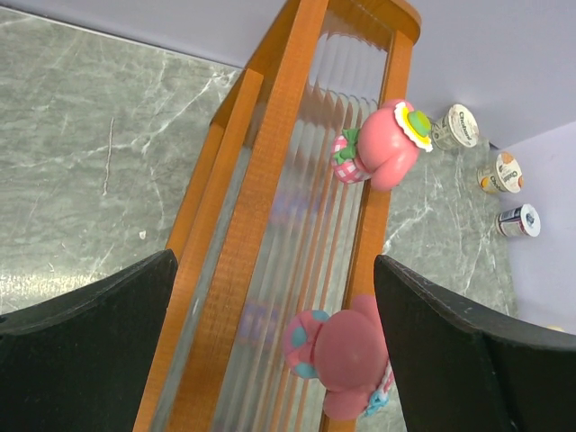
gripper opening for the pink toy at (379, 152)	3.7 centimeters.
physical length of the pink toy at (379, 152)	6.2 centimeters.
